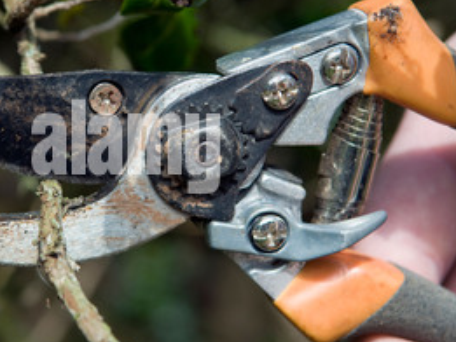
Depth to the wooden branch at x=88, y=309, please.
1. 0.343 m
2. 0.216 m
2.
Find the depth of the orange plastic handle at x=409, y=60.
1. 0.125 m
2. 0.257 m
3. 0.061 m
2.
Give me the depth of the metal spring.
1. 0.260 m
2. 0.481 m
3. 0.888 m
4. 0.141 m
1.
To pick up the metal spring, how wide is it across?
0.012 m
